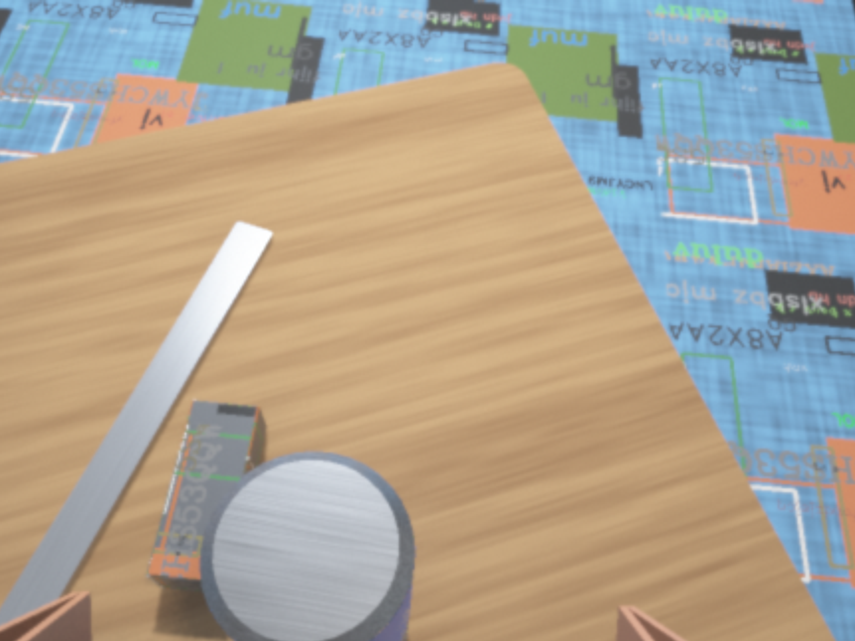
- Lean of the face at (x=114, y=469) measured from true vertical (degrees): 90
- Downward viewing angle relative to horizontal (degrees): 58
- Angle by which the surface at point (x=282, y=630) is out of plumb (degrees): 89
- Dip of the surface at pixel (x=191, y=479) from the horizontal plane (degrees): 0
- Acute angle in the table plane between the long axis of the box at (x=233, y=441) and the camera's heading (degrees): 2
